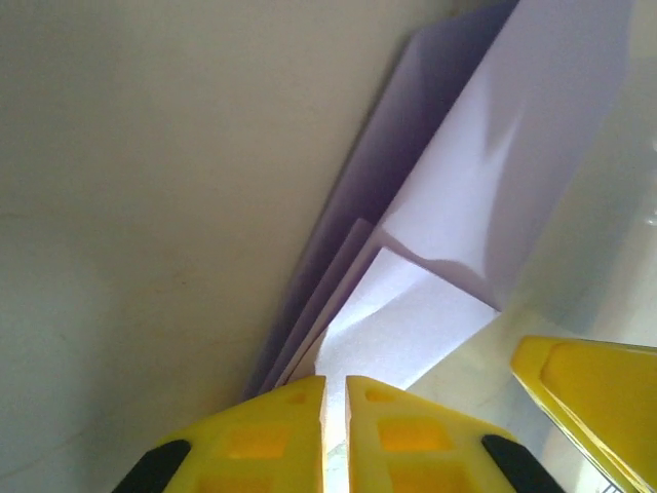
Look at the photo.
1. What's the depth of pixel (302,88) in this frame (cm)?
7.7 cm from the camera.
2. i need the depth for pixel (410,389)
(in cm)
It's about 13.4 cm away.
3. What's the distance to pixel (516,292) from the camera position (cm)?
15.9 cm from the camera.
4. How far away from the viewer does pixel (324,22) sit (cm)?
Close to 7.5 cm.
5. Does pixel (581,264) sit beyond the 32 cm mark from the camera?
No.
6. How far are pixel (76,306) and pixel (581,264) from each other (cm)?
About 20.3 cm, straight-line.
